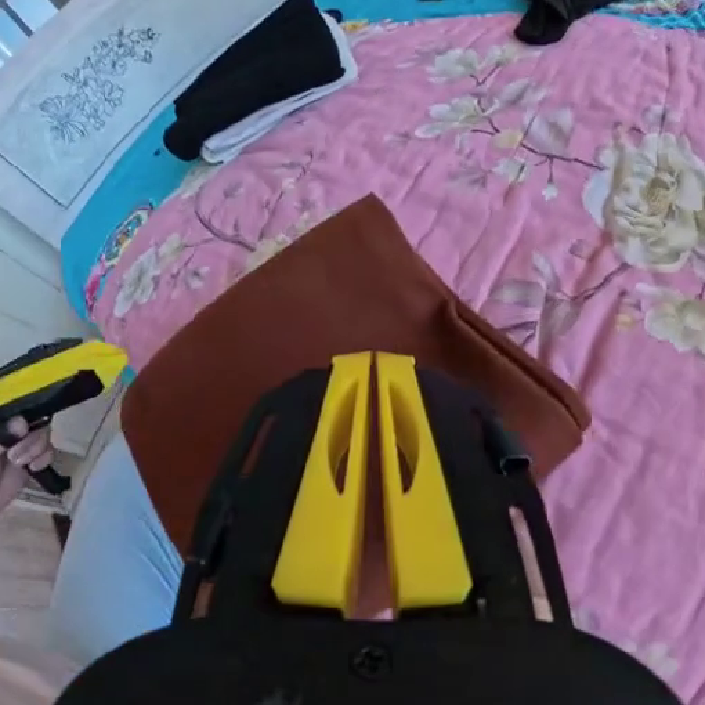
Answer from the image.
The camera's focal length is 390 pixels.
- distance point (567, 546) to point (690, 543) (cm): 7.5
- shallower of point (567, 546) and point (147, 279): point (567, 546)
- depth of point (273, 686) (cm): 4.0
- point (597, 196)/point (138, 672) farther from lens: point (597, 196)
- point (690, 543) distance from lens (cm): 14.8
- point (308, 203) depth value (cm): 41.1
